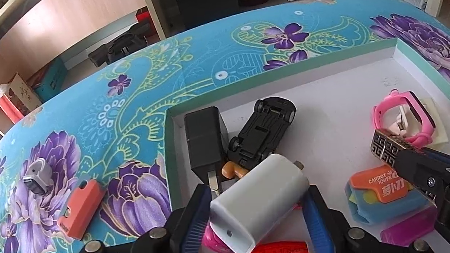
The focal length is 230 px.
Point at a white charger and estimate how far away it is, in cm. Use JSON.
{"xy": [253, 205], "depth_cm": 9.1}
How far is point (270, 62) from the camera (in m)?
0.272
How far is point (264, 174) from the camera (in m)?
0.103
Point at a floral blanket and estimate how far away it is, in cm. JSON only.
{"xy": [102, 129], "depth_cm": 24.4}
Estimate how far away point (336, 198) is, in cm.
16.6
